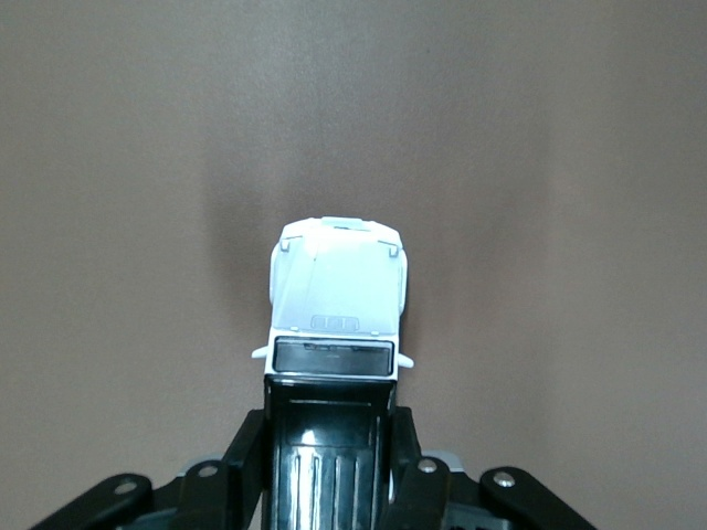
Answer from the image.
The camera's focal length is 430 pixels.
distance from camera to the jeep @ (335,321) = 0.151 m.
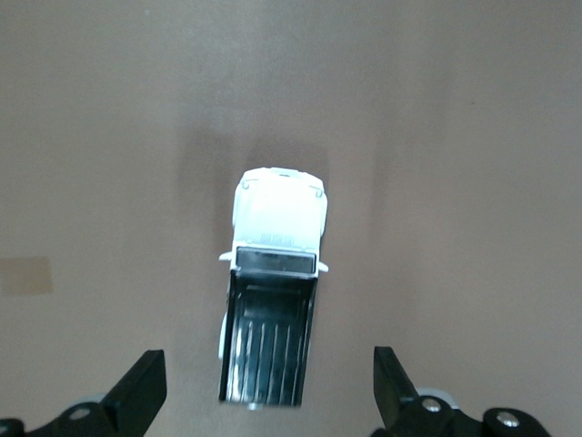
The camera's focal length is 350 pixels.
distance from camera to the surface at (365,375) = 0.233 m.
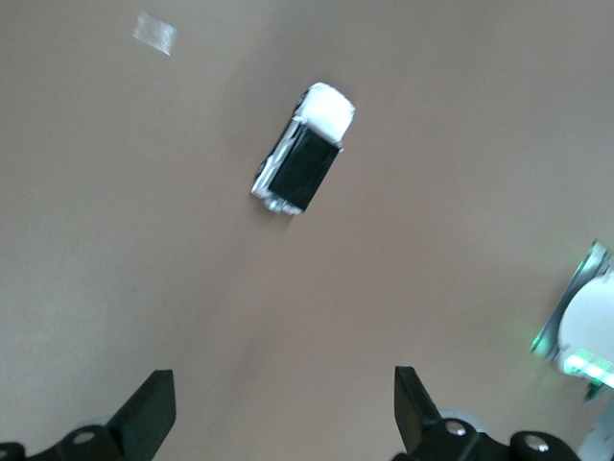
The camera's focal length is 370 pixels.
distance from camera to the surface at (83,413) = 0.369 m.
